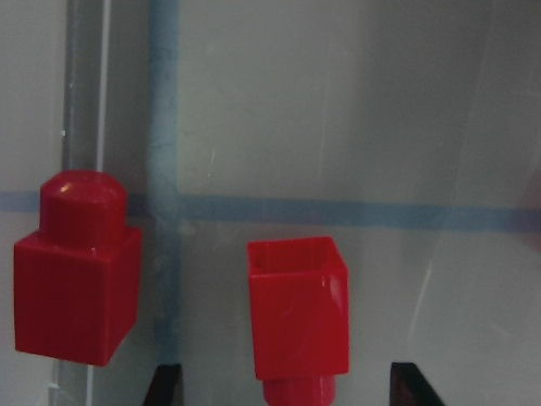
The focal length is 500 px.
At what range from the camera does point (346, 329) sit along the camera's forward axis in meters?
0.16

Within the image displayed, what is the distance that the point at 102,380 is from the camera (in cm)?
20.1

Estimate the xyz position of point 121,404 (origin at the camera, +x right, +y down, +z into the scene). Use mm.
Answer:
(-61, 83, 204)

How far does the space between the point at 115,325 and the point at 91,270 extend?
23mm

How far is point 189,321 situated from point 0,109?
0.10 meters

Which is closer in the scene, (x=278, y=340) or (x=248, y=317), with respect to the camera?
(x=278, y=340)

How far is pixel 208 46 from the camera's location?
0.564 feet

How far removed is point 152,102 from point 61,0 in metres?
0.04

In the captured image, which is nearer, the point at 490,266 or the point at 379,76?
the point at 379,76

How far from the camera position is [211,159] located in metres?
0.18

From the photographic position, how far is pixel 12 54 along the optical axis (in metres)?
0.17

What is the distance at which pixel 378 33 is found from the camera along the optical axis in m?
0.17

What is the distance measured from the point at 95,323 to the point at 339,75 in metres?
0.12

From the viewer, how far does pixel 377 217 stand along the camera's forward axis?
19.2 centimetres

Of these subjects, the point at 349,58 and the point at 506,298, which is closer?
the point at 349,58

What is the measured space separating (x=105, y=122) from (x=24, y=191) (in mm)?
40

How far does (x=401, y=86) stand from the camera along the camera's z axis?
180 millimetres

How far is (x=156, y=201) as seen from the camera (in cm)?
18.4

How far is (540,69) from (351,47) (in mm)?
67

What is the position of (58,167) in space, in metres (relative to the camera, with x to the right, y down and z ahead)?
(-0.076, -0.013, 0.178)

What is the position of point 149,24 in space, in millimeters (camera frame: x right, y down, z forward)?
(-41, -60, 169)
